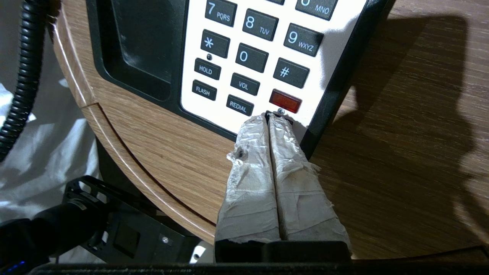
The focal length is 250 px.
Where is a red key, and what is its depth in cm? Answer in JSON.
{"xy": [284, 101], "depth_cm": 11.5}
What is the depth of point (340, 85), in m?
0.10
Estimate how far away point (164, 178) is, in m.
0.21
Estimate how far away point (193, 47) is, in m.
0.12
